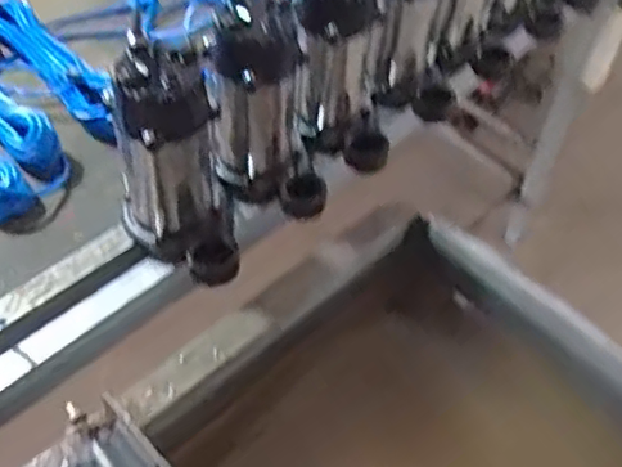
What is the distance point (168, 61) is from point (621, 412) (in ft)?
1.936

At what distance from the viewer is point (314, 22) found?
0.811 m

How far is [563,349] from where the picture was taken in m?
0.824

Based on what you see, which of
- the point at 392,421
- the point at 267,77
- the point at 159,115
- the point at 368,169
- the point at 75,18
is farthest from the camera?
the point at 75,18

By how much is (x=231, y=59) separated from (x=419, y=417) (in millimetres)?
449

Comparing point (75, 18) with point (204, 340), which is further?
point (75, 18)

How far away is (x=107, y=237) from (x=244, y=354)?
0.217 metres

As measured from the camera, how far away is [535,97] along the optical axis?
7.649ft

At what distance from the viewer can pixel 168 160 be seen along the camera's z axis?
74.4 centimetres

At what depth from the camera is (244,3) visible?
765 millimetres

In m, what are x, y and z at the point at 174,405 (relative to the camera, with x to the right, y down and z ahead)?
(-0.136, 0.170, 0.737)

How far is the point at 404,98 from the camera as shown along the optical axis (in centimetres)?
101.6

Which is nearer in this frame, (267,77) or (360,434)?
(267,77)

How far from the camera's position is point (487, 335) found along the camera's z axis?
0.854 metres

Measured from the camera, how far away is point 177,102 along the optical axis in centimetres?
70.5

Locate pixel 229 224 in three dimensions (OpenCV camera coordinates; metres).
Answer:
(-0.096, -0.011, 0.854)

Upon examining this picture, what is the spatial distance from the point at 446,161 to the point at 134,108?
1.157 m

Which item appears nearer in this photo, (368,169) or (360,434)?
(360,434)

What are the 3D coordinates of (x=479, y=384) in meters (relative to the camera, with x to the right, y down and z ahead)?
(0.189, 0.167, 0.842)

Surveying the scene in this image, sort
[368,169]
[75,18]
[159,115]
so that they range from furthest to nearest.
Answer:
[75,18], [368,169], [159,115]

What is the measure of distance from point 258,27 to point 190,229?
0.765ft

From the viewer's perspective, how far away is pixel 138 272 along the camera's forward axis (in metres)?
0.821

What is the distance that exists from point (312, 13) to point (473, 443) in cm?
50.4
